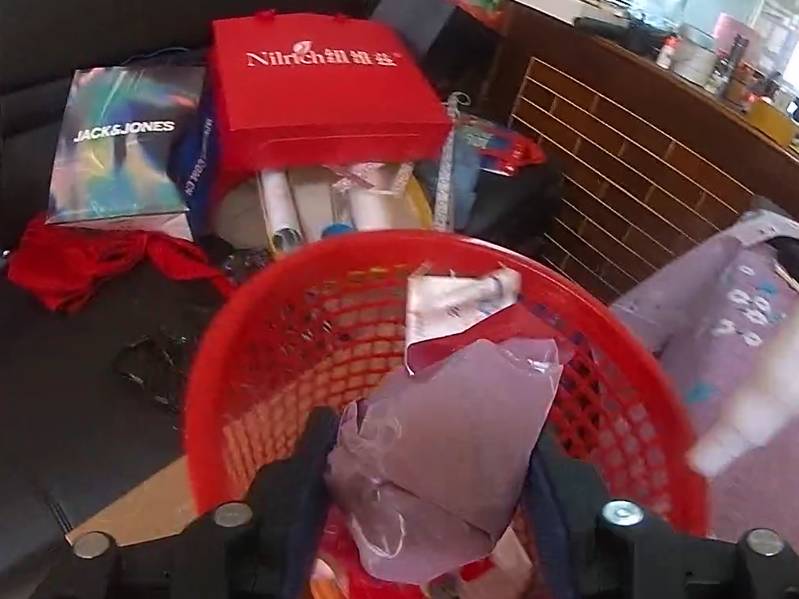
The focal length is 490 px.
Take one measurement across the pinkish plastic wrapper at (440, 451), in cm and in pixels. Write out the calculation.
Physical size ~ 4.0 cm
Edge pixels: (342, 417), (524, 480)
Apparent size = sqrt((524 - 342)**2 + (480 - 417)**2) = 193 px
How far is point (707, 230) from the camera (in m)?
0.859
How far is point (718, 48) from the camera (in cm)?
80.4
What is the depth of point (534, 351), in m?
0.117
